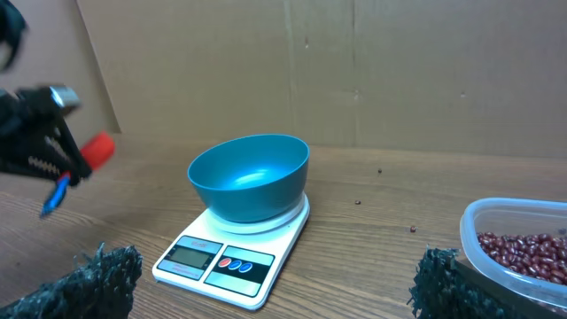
The camera sees the point at (183, 105) at a depth of 81 centimeters.
The point at (407, 230) lies at a distance from the point at (183, 105) of about 67 centimeters.
The point at (327, 82) is at a depth of 61 centimeters.
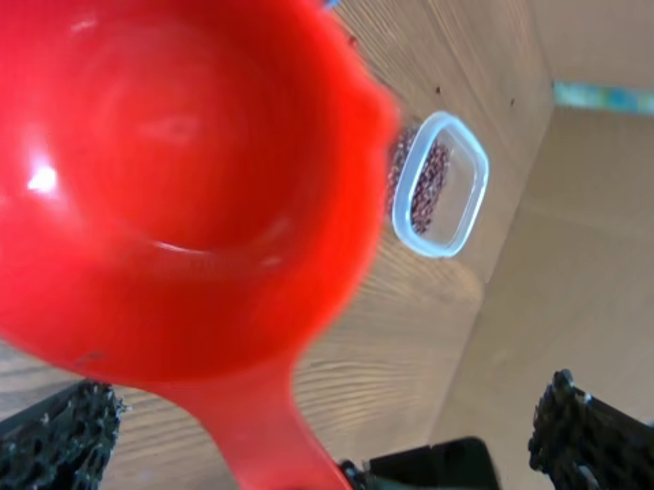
The camera sees the point at (612, 22) at a depth of 59 centimeters.
The point at (63, 415) lies at a distance from the point at (579, 150) of about 91 centimeters.
The point at (585, 464) is at a depth of 8 centimeters.
